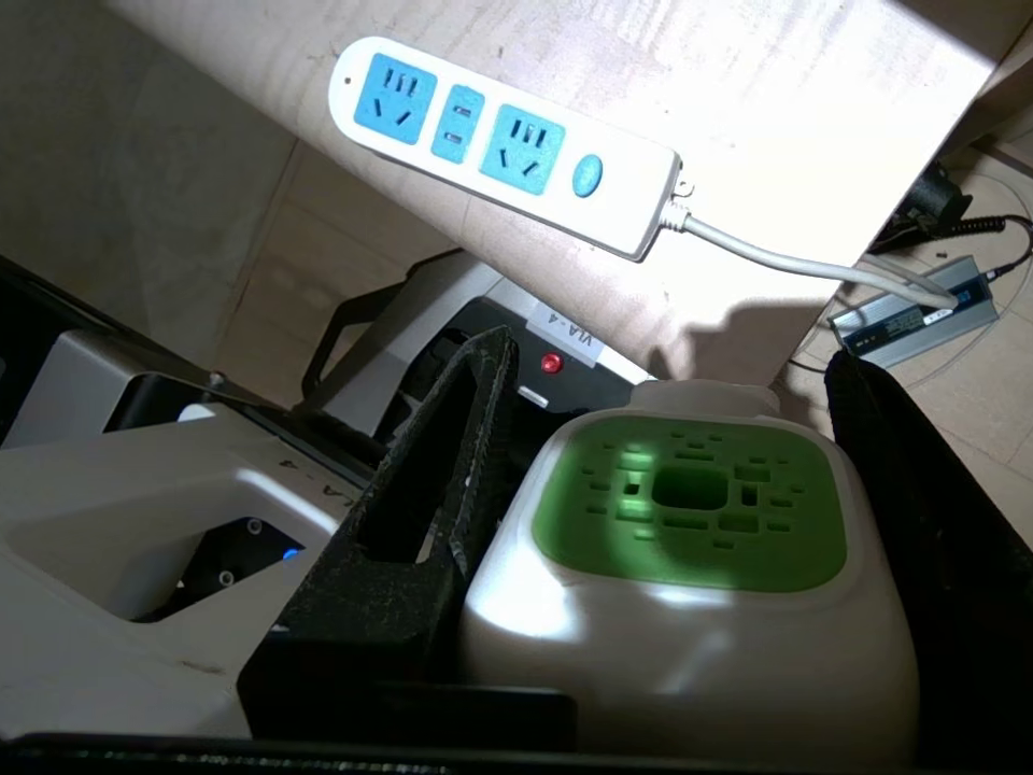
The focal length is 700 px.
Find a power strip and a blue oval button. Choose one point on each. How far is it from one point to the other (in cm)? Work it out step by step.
Power strip: pixel (517, 149), depth ≈ 33.3 cm
Blue oval button: pixel (589, 170), depth ≈ 33.3 cm
Offset across the image ≈ 3.6 cm
Depth offset = 33.3 − 33.3 = 0.0 cm
Total distance = √(offset across the image² + depth offset²) = √(3.6² + 0.0²) = 3.6 cm
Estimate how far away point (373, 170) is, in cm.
38.8
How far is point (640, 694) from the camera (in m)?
0.07
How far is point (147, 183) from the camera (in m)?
1.30
